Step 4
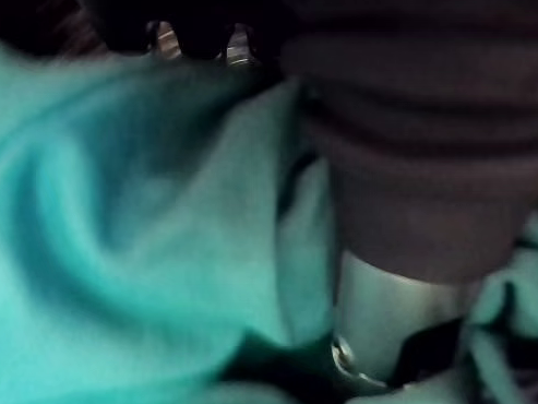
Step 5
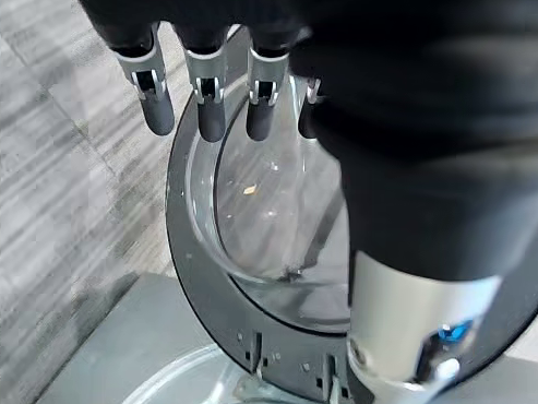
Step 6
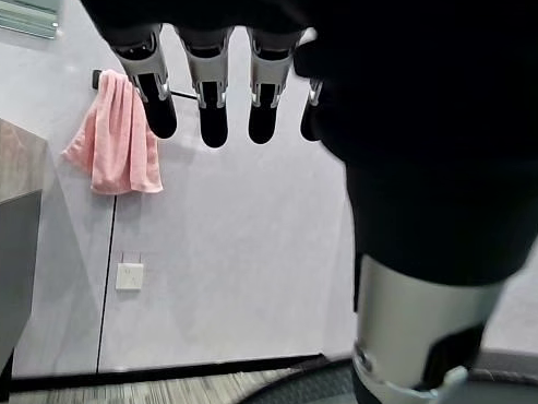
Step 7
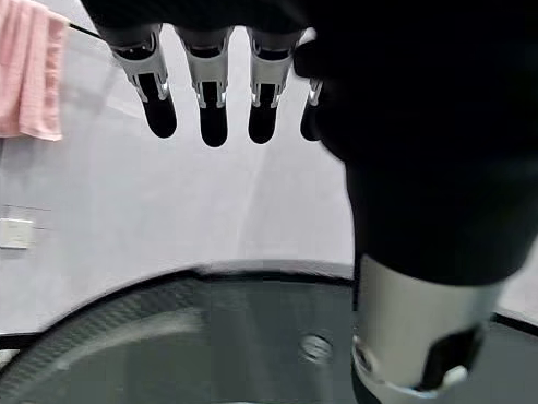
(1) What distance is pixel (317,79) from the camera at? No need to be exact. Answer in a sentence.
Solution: Relative to the camera, pixel (317,79) sits at a depth of 0.07 m.
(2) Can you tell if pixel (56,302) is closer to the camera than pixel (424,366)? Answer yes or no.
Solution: no
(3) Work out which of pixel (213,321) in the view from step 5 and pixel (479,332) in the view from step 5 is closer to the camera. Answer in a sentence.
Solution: Between pixel (213,321) in the view from step 5 and pixel (479,332) in the view from step 5, the one that comes first in depth is pixel (479,332) in the view from step 5.
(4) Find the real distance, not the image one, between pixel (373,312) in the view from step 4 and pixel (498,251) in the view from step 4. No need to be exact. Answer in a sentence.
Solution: The estimated distance from pixel (498,251) in the view from step 4 to pixel (373,312) in the view from step 4 is 0.03 m.
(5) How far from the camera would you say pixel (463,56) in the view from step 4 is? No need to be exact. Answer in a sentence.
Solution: Measured from the camera, pixel (463,56) in the view from step 4 is 0.05 m away.
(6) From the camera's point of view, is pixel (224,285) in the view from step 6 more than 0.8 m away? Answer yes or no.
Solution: yes
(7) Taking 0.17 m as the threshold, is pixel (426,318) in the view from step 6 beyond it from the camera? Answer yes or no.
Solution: no
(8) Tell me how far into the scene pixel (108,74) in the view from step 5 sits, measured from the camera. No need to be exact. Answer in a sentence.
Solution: In camera coordinates, pixel (108,74) in the view from step 5 has a depth of 0.64 m.
